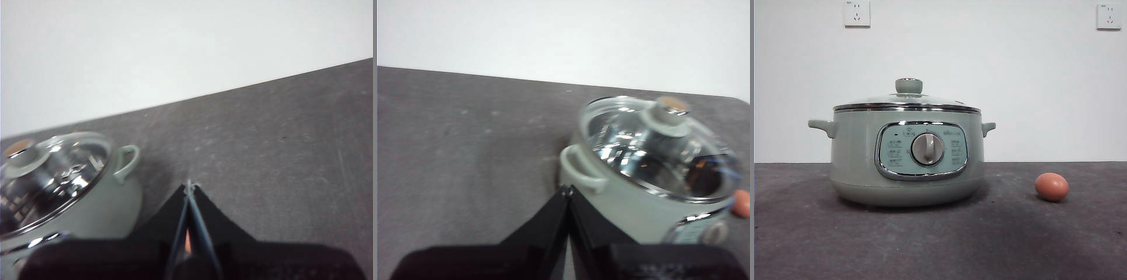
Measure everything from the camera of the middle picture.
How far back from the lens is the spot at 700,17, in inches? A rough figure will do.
32 inches
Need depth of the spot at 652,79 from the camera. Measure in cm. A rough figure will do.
91 centimetres
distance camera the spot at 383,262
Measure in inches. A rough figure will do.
12 inches
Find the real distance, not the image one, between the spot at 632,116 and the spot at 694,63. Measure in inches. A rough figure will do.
23 inches
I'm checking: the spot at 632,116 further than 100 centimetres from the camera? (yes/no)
no
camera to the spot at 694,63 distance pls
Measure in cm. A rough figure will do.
91 centimetres
